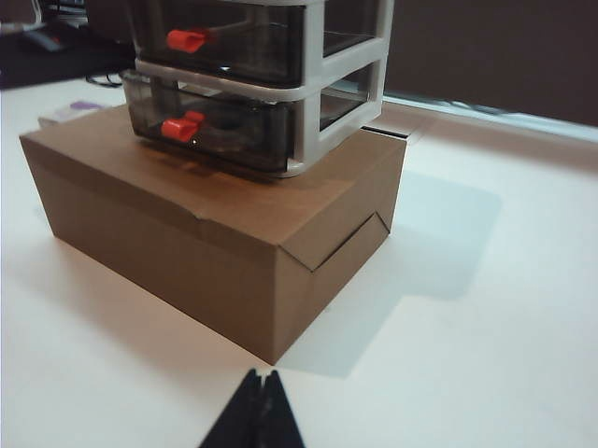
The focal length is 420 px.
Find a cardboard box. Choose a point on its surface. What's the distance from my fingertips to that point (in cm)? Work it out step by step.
Where the fingertips would meet: at (264, 387), depth ≈ 9.6 cm
Cardboard box: at (248, 254), depth ≈ 22.5 cm
Ahead = object depth − fingertip depth = 22.5 − 9.6 = 12.9 cm
Right of the fingertips ≈ -2.1 cm
Down from the fingertips ≈ -2.0 cm
Total distance = √(ahead² + right² + down²) = √(12.9² + (-2.1)² + (-2.0)²) = 13.2 cm
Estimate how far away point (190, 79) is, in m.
0.25
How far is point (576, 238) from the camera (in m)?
0.39
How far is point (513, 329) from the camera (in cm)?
29.3
